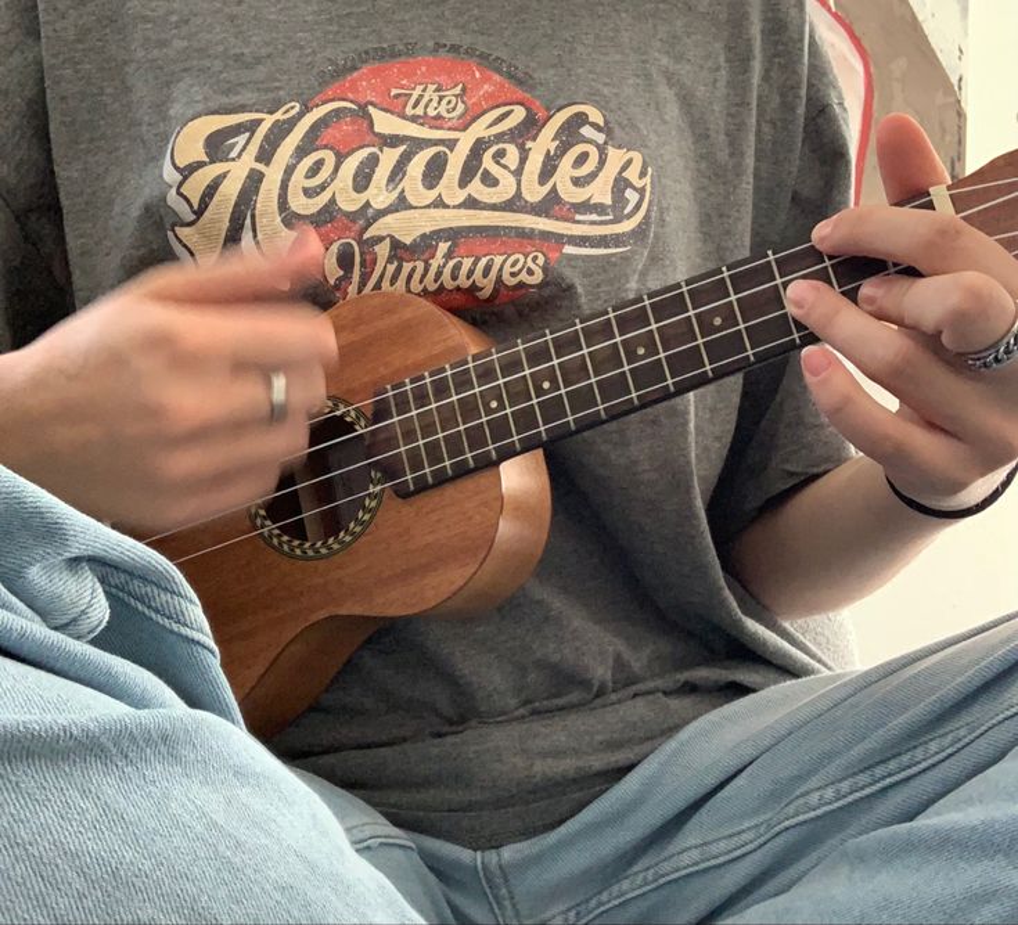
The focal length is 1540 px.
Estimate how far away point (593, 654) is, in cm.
59.1
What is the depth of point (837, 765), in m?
0.501
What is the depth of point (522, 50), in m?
0.600
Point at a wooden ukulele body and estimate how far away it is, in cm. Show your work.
Location: (385, 560)
Edge pixels: (240, 701), (485, 339)
Size in pixels = √((485 − 240)² + (701 − 339)²) = 437 px
Physical size ≈ 16.7 cm
Depth = focal length × physical size / size in pixels = 1540 × 16.7 / 437 = 58.9 cm
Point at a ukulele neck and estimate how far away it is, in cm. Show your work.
Location: (601, 367)
Edge pixels: (373, 454), (930, 205)
Size in pixels = √((930 − 373)² + (454 − 205)²) = 610 px
Physical size ≈ 22.2 cm
Depth = focal length × physical size / size in pixels = 1540 × 22.2 / 610 = 56.0 cm
